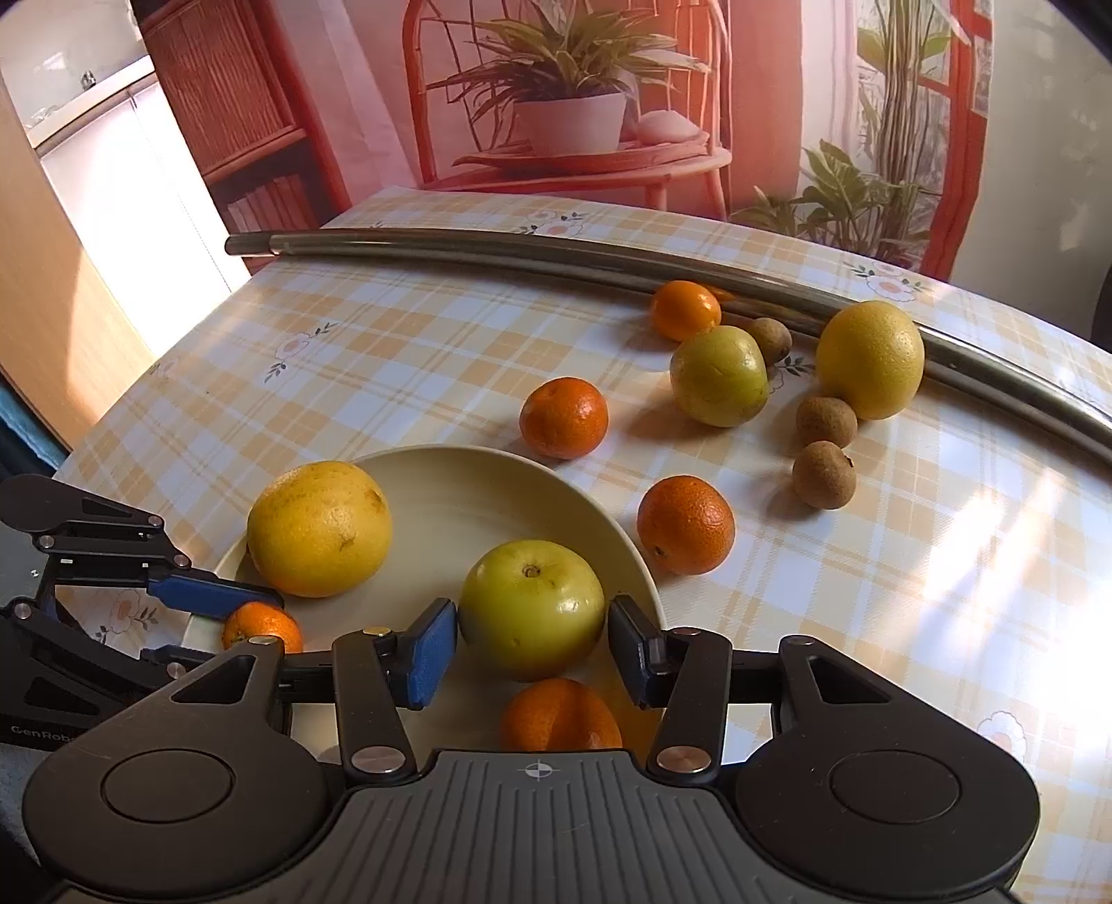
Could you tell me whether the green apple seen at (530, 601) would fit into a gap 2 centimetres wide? No.
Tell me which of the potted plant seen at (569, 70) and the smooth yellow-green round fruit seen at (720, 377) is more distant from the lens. The potted plant.
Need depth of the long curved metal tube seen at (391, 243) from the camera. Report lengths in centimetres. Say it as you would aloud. Thirty-nine centimetres.
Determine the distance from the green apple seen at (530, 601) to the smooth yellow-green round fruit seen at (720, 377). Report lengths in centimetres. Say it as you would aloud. Thirteen centimetres.
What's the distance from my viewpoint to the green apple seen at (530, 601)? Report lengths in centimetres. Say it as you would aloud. Fourteen centimetres.
